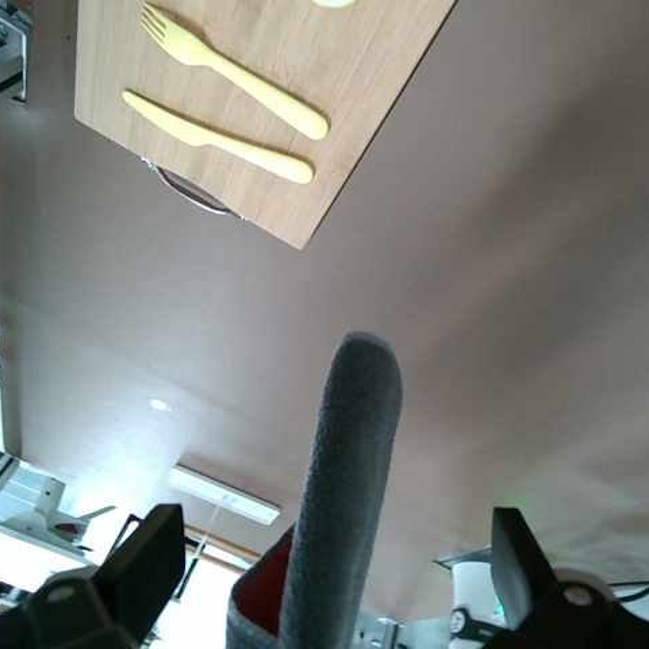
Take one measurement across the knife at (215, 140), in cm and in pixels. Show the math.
Real size: about 17.0 cm
Edge pixels: (131, 106), (311, 179)
Size in the image = sqrt((311 - 131)^2 + (179 - 106)^2) = 194 px
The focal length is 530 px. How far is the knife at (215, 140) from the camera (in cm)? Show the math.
Depth = focal length * real size / size in the image = 530 * 17.0 / 194 = 46.4 cm
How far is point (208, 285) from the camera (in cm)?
62.3
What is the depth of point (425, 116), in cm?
40.7
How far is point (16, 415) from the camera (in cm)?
109.5
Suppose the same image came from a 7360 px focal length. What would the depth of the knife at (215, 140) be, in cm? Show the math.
Depth = focal length * real size / size in the image = 7360 * 17.0 / 194 = 644.9 cm
